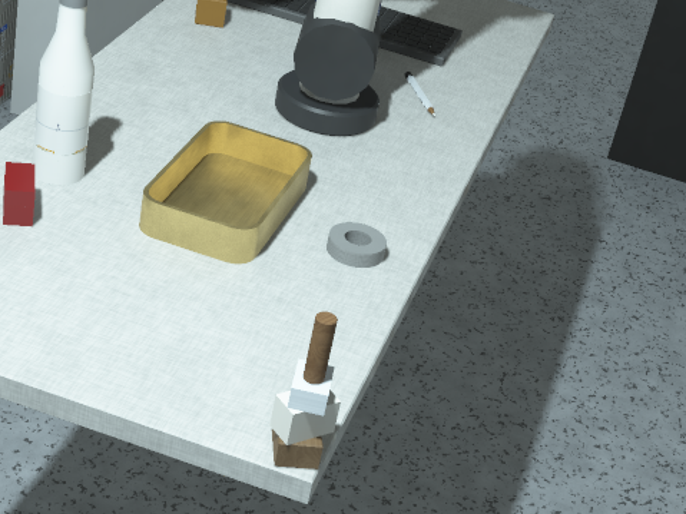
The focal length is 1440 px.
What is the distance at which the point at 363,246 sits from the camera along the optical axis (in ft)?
5.406

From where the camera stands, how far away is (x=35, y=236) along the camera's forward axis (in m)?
1.577

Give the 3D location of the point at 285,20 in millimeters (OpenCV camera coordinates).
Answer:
(-87, -358, 2195)

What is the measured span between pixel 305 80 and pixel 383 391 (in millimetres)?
1125

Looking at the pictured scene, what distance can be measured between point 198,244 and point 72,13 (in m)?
0.284

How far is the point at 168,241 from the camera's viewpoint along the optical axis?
5.293 ft

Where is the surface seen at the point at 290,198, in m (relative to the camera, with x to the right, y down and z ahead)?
(-0.062, -0.069, 1.701)

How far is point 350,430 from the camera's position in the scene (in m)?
2.754

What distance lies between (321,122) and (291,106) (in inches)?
1.81

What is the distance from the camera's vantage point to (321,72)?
1.867m

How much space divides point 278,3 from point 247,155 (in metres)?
0.483

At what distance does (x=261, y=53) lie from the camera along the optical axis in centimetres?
208.0

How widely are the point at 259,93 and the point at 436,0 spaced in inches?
20.87

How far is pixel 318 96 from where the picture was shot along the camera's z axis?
188.5cm

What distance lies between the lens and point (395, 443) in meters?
2.746

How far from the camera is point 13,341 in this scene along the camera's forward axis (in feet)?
4.648

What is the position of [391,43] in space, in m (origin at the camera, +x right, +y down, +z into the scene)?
(0.073, -0.320, 2.166)

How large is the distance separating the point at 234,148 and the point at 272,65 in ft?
0.968
